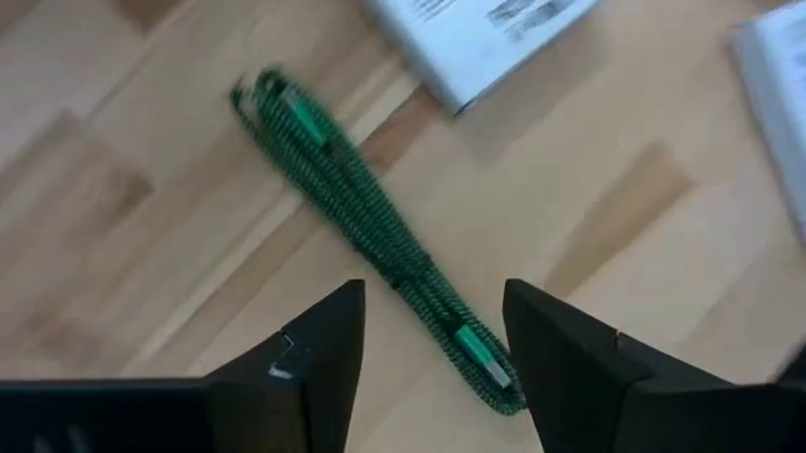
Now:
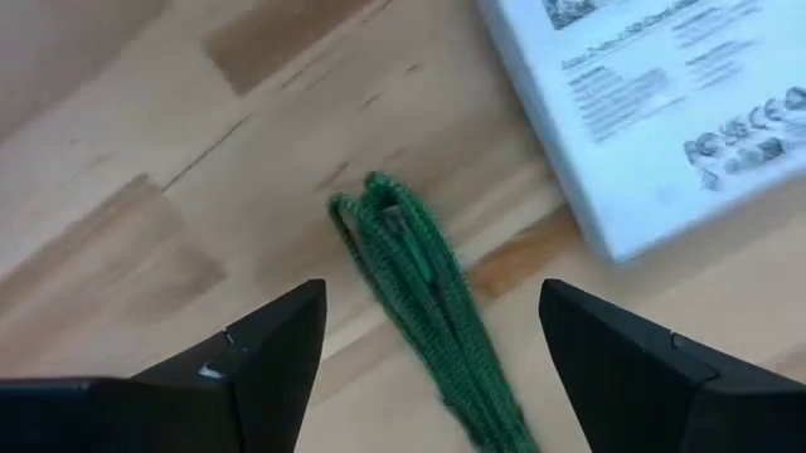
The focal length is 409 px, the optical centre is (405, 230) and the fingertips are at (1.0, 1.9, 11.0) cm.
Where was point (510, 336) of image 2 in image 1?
[407, 197]
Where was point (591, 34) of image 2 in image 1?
out of view
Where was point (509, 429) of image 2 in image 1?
[419, 267]
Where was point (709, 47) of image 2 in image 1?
out of view
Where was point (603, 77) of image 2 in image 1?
out of view
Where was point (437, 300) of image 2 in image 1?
[333, 160]
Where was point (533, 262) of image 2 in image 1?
[410, 134]
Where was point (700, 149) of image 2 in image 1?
[503, 13]
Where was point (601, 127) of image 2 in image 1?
[428, 8]
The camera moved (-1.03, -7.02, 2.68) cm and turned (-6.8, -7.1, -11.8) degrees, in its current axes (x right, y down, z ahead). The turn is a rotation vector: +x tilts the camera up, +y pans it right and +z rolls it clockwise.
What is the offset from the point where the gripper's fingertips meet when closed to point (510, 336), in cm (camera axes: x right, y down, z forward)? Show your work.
In image 1: (407, 197)
Lens distortion: small
With the camera's turn undone = (407, 197) rotated by (6.8, 7.1, 11.8) degrees = (470, 154)
Shift in y = 154 − 336 = -182 px
Pixels from centre = 154 − 230 = -76 px
Depth = (focal length × move down − pixels from centre × move ahead) ÷ shift = (409 × (-7.02) − (-76) × 2.68) ÷ (-182) = (-2871.18 − (-203.68)) ÷ (-182) = -2667.5 ÷ (-182) = 14.7 cm
Right of the camera = (x − centre x) × depth ÷ focal length = (510 − 405) × 14.7 ÷ 409 = 3.8 cm
Down from the camera = (y − centre y) × depth ÷ focal length = (336 − 230) × 14.7 ÷ 409 = 3.8 cm
From the fingertips = (right, down, depth) − fingertips = (3.8, 3.8, 14.7) − (1.0, 1.9, 11.0) = (2.8, 1.9, 3.7) cm
If I closed now, would that point be between the fingertips? no
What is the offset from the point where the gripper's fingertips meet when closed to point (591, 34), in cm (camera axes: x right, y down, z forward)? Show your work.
In image 1: out of view, so can't triangulate
Depth ≈ 11.4 cm
Right of the camera = (x − centre x) × depth ÷ focal length = (591 − 405) × 11.4 ÷ 409 = 5.2 cm
Down from the camera = (y − centre y) × depth ÷ focal length = (34 − 230) × 11.4 ÷ 409 = -5.5 cm
From the fingertips = (right, down, depth) − fingertips = (5.2, -5.5, 11.4) − (1.0, 1.9, 11.0) = (4.2, -7.4, 0.4) cm
If I closed now, would that point be between the fingertips? no
